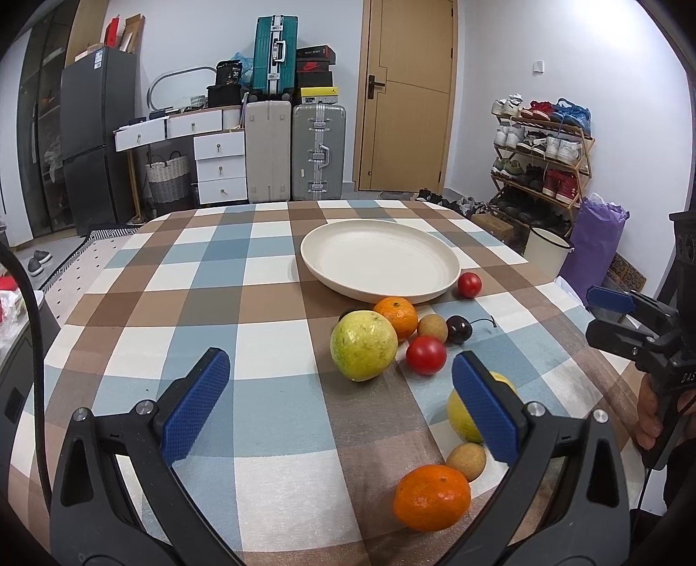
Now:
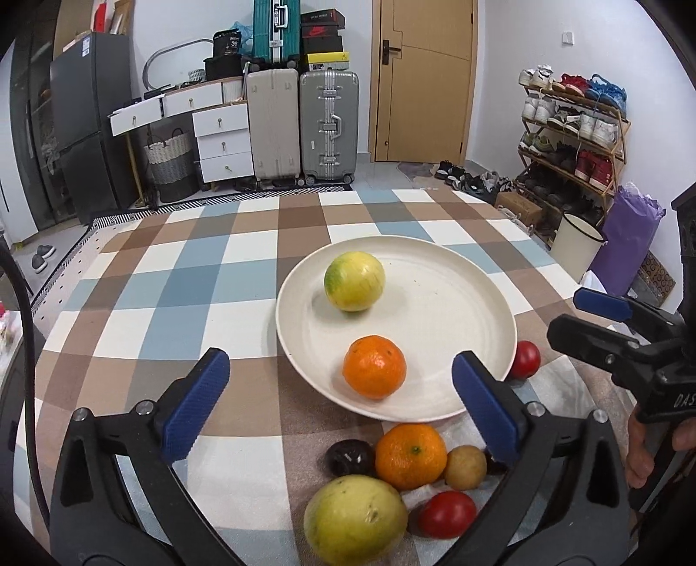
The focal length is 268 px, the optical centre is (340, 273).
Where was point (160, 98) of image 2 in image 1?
[164, 120]
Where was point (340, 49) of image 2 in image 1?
[330, 84]
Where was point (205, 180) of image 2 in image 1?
[201, 201]
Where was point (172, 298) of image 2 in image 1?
[214, 256]
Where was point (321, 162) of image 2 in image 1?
[309, 189]
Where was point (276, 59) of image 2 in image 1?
[273, 91]
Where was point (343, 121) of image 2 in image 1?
[331, 151]
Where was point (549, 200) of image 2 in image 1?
[520, 219]
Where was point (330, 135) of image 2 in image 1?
[319, 164]
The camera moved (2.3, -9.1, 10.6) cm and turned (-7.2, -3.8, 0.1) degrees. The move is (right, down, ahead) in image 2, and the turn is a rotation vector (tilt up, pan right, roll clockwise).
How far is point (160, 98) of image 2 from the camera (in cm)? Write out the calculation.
Same point in image 1: (164, 120)
Lens distortion: too large to triangulate
Depth ≈ 103.2 cm
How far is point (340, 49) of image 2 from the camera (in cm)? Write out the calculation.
Same point in image 1: (330, 84)
Lens distortion: too large to triangulate
Depth ≈ 119.0 cm
